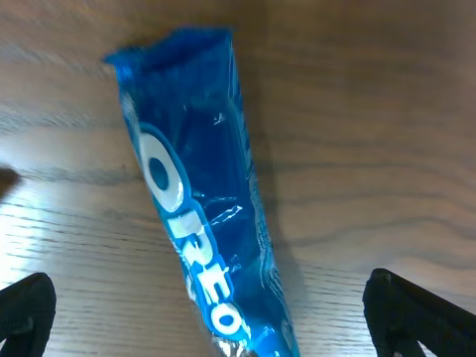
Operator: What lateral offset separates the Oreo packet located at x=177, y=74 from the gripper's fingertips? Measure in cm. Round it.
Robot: Left by 1 centimetre.
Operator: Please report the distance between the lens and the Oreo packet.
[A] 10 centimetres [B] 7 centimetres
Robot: [A] 10 centimetres
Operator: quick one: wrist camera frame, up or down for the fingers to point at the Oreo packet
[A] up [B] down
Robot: [A] up
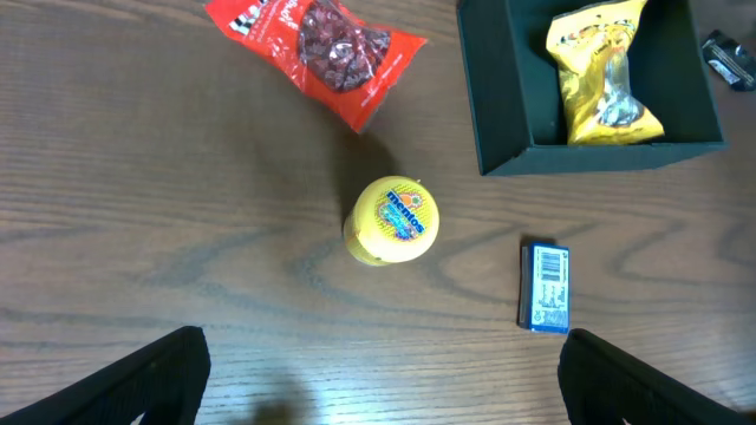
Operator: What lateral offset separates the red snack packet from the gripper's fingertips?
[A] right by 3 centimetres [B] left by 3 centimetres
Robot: [B] left by 3 centimetres
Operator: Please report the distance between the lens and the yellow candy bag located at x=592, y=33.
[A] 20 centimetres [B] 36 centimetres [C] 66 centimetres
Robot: [B] 36 centimetres
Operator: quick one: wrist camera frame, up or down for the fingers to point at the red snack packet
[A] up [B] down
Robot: [A] up
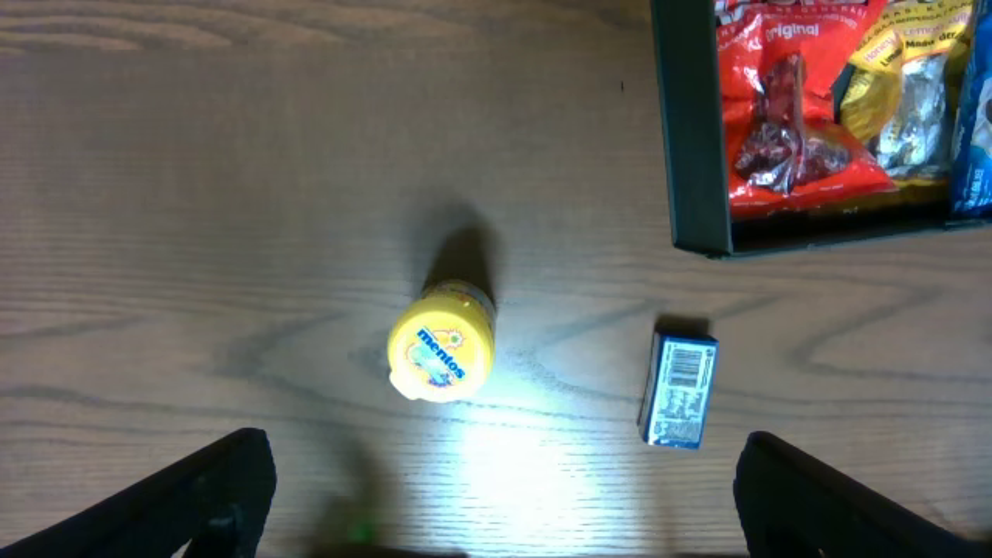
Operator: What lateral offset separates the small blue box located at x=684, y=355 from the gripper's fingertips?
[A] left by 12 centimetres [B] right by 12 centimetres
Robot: [B] right by 12 centimetres
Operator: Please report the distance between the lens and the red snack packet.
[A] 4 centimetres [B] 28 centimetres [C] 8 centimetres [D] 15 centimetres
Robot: [B] 28 centimetres
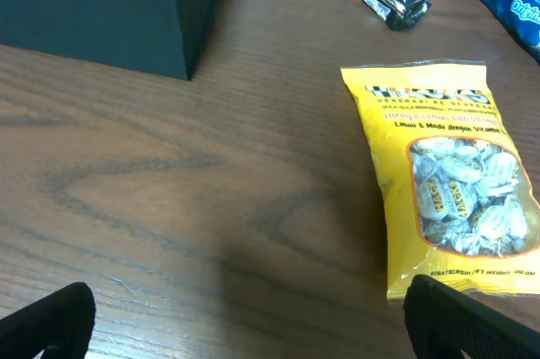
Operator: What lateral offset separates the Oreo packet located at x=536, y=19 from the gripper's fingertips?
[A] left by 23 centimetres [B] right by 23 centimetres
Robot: [B] right by 23 centimetres
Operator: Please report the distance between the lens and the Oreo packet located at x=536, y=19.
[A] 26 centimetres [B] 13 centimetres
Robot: [A] 26 centimetres
